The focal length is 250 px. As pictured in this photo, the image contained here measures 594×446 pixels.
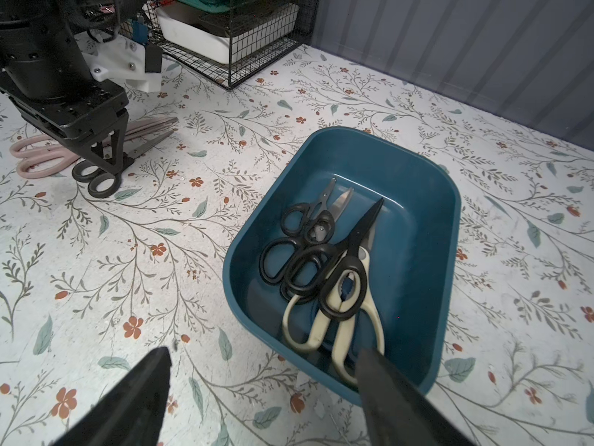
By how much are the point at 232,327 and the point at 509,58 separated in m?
0.589

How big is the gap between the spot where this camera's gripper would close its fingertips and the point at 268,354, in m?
0.144

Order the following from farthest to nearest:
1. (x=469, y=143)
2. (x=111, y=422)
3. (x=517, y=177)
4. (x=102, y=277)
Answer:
(x=469, y=143) > (x=517, y=177) > (x=102, y=277) > (x=111, y=422)

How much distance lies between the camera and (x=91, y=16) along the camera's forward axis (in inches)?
6.70

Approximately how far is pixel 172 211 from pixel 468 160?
1.457ft

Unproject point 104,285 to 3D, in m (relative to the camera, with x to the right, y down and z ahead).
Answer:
(-0.191, 0.058, 0.228)

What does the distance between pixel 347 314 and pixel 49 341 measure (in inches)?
10.21

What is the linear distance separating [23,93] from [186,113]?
0.224 meters

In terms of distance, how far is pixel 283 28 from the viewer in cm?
52.2

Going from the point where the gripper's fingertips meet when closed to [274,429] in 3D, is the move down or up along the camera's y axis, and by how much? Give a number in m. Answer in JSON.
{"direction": "down", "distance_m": 0.102}

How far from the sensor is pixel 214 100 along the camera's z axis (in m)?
0.416

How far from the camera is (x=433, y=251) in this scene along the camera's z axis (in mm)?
260

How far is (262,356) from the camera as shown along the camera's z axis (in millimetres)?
223

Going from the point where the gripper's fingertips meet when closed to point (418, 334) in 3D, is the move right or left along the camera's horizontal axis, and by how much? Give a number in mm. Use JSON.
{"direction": "right", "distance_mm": 105}

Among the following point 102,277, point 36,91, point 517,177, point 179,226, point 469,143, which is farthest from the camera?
point 469,143

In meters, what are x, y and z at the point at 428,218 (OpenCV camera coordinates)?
(0.147, -0.005, 0.305)

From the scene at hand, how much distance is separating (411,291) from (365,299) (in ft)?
0.171

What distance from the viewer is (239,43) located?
0.411 meters

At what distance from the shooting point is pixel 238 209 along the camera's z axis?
304 mm

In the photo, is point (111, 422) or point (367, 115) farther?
point (367, 115)

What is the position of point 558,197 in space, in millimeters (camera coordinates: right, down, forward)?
(368, -34, 404)

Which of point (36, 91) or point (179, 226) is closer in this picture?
point (36, 91)

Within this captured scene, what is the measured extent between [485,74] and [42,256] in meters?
0.711

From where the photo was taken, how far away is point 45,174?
10.90 inches

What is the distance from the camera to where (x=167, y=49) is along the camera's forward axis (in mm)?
465

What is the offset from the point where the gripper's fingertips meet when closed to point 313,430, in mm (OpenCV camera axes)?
(23, 104, 108)

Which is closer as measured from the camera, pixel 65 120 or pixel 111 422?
pixel 111 422
